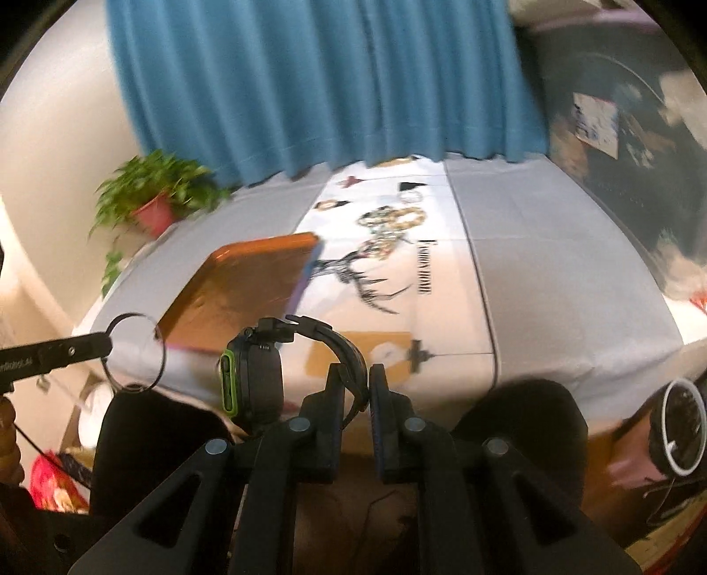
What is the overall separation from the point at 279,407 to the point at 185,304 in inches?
15.82

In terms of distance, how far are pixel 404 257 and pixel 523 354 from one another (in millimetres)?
217

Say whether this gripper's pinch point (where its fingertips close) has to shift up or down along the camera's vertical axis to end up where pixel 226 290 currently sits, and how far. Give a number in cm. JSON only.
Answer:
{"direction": "up", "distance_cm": 5.1}

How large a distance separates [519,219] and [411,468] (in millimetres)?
487

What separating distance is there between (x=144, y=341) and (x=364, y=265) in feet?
1.355

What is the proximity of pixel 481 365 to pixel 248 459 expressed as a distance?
0.239 meters

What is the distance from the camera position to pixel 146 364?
1.173 ft

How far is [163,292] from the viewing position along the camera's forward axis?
1.568 feet

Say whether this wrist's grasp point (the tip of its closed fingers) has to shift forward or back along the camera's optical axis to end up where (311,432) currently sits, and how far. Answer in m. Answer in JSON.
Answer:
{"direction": "back", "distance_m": 0.056}

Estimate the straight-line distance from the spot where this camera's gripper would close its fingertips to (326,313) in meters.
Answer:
0.215

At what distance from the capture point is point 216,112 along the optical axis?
25.76 inches

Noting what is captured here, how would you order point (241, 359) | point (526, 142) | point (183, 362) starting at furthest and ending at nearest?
1. point (526, 142)
2. point (183, 362)
3. point (241, 359)

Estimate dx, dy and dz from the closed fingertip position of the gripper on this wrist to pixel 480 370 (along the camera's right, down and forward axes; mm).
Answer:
(122, 34, 112)

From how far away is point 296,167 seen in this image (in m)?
0.735

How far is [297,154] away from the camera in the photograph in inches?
28.25

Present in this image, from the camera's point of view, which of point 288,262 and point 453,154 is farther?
point 453,154

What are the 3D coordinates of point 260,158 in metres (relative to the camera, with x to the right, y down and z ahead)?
(-0.300, -0.449, 0.752)

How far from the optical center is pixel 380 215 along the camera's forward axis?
49.7 cm

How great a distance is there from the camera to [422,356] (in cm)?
26.7

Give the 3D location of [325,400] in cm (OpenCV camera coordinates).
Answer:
(-1.0, 3.6, 9.2)

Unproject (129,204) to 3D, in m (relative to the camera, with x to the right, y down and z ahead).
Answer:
(-0.720, -0.302, 0.609)

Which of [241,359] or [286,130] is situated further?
[286,130]

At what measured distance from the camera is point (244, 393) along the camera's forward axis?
0.355ft

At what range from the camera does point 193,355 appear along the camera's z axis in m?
0.329

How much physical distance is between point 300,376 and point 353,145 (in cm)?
66.4

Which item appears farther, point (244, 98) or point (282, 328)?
point (244, 98)

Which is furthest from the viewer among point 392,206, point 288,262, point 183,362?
point 392,206
